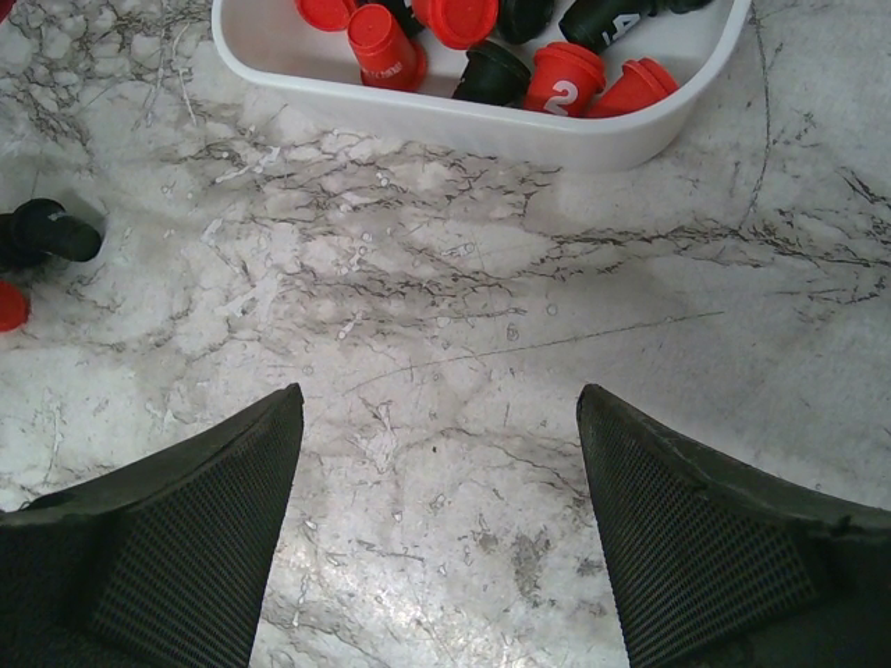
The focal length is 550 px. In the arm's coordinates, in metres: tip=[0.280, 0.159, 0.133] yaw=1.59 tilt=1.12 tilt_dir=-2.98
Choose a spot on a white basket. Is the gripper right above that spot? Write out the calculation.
White basket: at (265, 41)
Spot straight below the gripper: (511, 428)
Gap right in the picture ≈ -0.121 m
Gap up in the picture ≈ 0.210 m
Picture right, in the arm's axes = (cos(yaw), sin(yaw)) = (cos(1.59), sin(1.59)) = (-0.019, 1.000)
Picture up, in the arm's axes = (-sin(yaw), cos(yaw)) = (-1.000, -0.019)
Move = gap right · picture right + gap up · picture up = -0.121 · (-0.019, 1.000) + 0.210 · (-1.000, -0.019) = (-0.208, -0.125) m
New position = tip + move = (0.280, 0.159) + (-0.208, -0.125) = (0.072, 0.034) m
Length of the move = √((-0.208)² + (-0.125)²) = 0.243 m
Lined up (within 0.02 m)? 0.243 ≥ 0.02, so no
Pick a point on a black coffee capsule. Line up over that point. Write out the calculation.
Black coffee capsule: at (496, 77)
Spot straight below the gripper: (511, 428)
Gap right in the picture ≈ 0.006 m (measured parallel to the ground, though from here the point appears left of the landing spot)
Gap up in the picture ≈ 0.161 m
Picture right, in the arm's axes = (cos(yaw), sin(yaw)) = (cos(1.59), sin(1.59)) = (-0.019, 1.000)
Picture up, in the arm's axes = (-sin(yaw), cos(yaw)) = (-1.000, -0.019)
Move = gap right · picture right + gap up · picture up = 0.006 · (-0.019, 1.000) + 0.161 · (-1.000, -0.019) = (-0.161, 0.003) m
New position = tip + move = (0.280, 0.159) + (-0.161, 0.003) = (0.119, 0.162) m
Length of the move = √((-0.161)² + 0.003²) = 0.161 m
Lined up already (within 0.02 m)? 0.161 ≥ 0.02, so no
